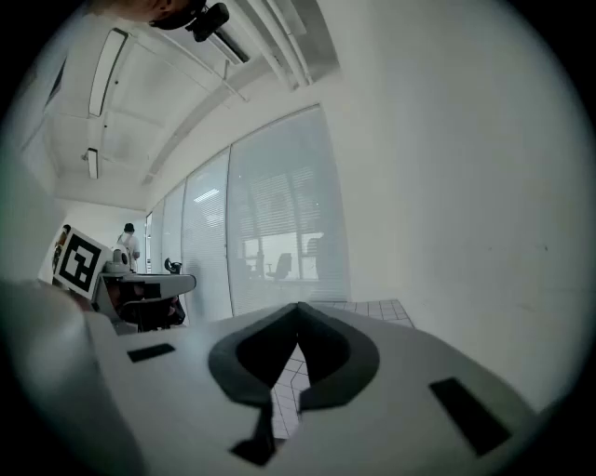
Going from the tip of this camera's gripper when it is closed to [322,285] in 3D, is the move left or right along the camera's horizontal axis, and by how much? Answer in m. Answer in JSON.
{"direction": "right", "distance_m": 0.170}

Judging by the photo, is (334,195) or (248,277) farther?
(248,277)

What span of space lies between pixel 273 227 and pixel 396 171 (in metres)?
0.938

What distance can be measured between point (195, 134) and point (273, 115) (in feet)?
5.889

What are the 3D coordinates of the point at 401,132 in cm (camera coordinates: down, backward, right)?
(-71.6, -70.1, 71.5)

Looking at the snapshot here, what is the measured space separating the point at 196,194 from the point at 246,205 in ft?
3.170

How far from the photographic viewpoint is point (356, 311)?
0.648m

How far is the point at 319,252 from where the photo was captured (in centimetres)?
91.8

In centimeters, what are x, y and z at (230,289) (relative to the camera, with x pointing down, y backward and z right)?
(51.6, -121.7, -64.9)

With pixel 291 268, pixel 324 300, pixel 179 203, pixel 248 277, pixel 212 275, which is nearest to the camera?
pixel 324 300

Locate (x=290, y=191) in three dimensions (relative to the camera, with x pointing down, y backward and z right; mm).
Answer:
(-340, -1029, -62)

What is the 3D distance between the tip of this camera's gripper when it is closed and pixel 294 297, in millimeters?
948

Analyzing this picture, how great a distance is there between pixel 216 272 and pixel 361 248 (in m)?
1.363

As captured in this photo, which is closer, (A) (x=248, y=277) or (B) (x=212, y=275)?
(A) (x=248, y=277)

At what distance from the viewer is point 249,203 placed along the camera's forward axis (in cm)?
117.6

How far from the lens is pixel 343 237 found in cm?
86.5

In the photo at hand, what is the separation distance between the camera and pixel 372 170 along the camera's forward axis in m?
0.790

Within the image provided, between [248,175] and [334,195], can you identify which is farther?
[248,175]

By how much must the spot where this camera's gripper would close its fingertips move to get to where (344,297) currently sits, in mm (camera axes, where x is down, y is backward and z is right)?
(349, -730, 303)

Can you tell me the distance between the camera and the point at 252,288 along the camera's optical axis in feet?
3.659

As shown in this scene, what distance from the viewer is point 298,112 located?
1.059 metres

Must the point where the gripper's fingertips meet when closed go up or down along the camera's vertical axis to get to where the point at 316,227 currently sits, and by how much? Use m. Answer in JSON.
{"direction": "up", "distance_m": 0.111}

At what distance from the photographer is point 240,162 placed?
1.264 metres

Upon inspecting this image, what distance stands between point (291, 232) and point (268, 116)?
1.271 meters

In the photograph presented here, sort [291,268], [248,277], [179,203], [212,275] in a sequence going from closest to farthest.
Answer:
[291,268] < [248,277] < [212,275] < [179,203]

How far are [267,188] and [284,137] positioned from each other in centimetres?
50.0

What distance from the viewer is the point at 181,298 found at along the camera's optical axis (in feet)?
5.228
